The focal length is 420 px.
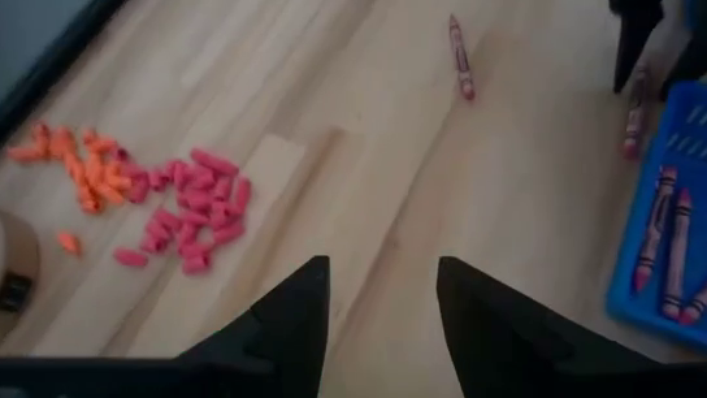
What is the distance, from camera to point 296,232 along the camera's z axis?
31.9 centimetres

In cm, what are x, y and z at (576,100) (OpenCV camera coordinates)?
(17.3, -7.6, 32.9)

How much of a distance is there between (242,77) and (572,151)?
0.290 meters

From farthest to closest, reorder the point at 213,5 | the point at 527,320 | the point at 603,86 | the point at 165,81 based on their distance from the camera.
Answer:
the point at 213,5 > the point at 165,81 > the point at 603,86 > the point at 527,320

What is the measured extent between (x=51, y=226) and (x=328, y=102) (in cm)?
26.2

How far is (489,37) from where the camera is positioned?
368 mm

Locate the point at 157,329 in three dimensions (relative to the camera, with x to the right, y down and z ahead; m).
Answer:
(-0.143, 0.096, 0.304)

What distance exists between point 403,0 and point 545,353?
0.403 meters

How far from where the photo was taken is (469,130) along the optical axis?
0.333 metres

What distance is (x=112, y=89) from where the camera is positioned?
1.364 ft

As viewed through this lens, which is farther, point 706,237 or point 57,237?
point 57,237

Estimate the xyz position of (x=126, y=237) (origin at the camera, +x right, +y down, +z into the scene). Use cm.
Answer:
(-18.6, 3.1, 34.0)

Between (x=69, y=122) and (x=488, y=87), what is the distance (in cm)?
39.3

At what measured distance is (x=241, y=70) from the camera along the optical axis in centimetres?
39.9

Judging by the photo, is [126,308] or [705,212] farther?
[126,308]

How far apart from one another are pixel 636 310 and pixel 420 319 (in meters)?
0.122

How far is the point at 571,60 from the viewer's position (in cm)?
34.5

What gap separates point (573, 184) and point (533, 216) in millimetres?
39

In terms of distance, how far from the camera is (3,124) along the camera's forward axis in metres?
0.403

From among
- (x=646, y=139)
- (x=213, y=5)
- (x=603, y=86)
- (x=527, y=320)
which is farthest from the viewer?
(x=213, y=5)

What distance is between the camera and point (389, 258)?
0.300m

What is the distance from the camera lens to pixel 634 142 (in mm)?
307

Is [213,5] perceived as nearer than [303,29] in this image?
No
